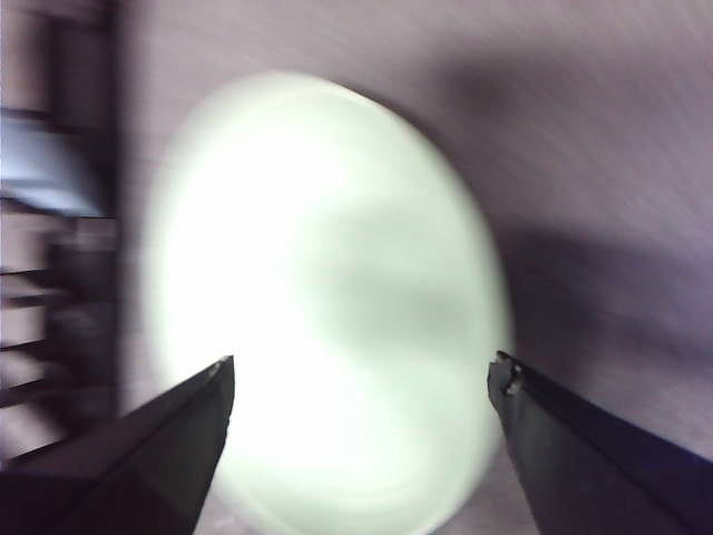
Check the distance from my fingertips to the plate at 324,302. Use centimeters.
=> The fingertips are 10.4 centimeters from the plate at 324,302.
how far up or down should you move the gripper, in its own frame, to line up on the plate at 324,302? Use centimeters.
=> The gripper's vertical error to the plate at 324,302, expressed in its own frame, is 2.6 centimeters down.
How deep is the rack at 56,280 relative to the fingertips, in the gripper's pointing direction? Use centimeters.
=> Approx. 23.3 centimeters.
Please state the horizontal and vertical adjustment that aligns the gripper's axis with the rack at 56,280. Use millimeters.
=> The alignment correction needed for the rack at 56,280 in the gripper's own frame is 227 millimeters left and 68 millimeters down.
